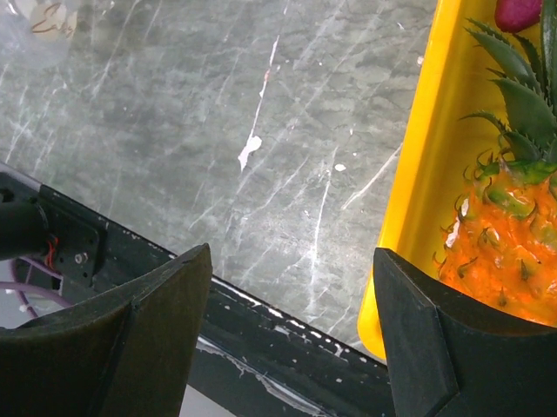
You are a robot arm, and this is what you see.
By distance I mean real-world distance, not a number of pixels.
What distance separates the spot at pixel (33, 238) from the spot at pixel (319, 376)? ~341 millimetres
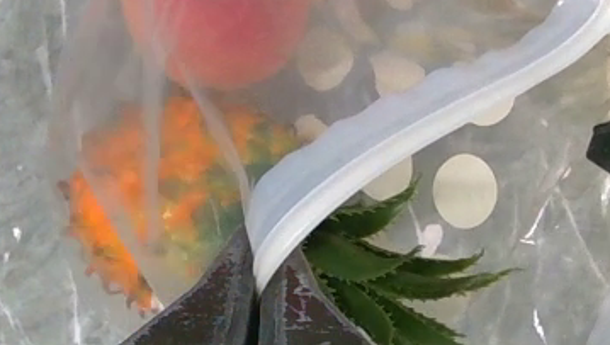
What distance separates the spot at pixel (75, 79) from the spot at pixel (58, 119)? ~22 millimetres
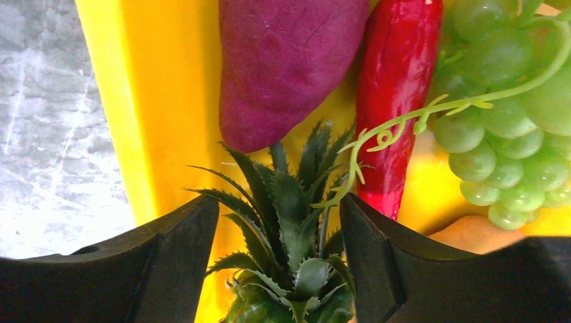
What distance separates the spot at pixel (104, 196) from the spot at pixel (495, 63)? ~222 millimetres
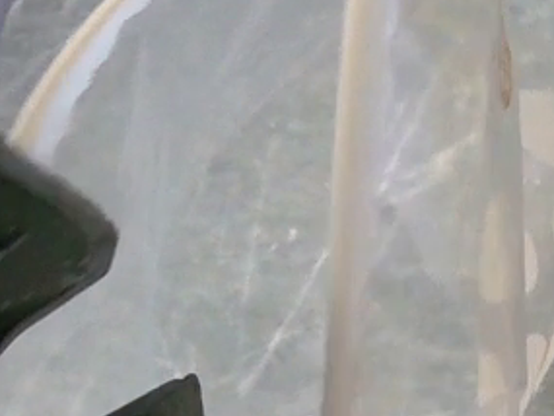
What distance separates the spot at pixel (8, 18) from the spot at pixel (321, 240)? ~349 millimetres
